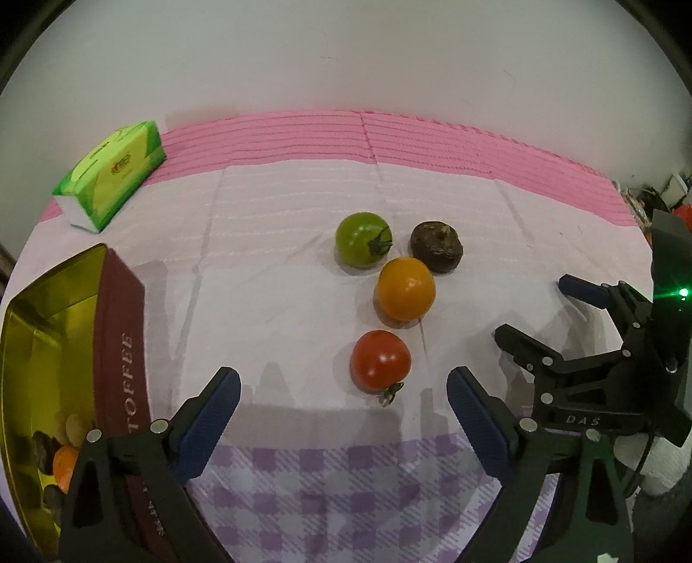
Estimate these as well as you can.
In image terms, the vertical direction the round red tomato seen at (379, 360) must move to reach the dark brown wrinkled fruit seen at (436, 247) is up.
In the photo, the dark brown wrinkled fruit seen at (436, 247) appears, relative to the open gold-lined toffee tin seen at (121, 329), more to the right.
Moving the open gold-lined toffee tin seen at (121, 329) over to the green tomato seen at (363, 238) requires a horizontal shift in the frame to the right.
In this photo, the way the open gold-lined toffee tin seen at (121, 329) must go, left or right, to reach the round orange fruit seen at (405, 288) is right.
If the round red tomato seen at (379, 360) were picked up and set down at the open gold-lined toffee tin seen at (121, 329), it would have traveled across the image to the left.
